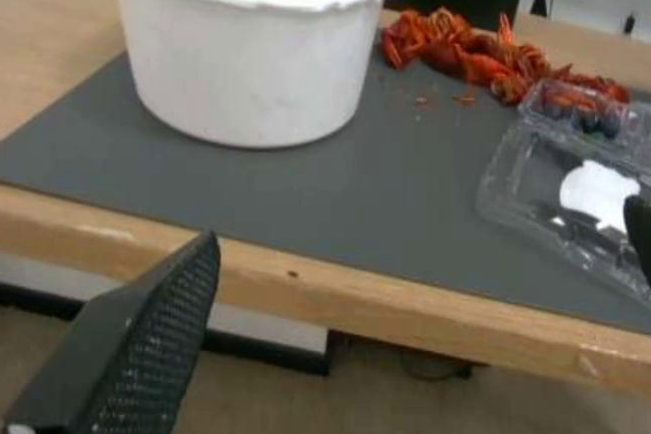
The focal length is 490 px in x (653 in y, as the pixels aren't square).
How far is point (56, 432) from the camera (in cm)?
6.7
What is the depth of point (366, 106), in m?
0.443
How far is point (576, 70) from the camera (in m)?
0.651
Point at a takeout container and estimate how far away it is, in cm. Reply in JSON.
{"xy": [249, 15], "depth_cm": 30.1}
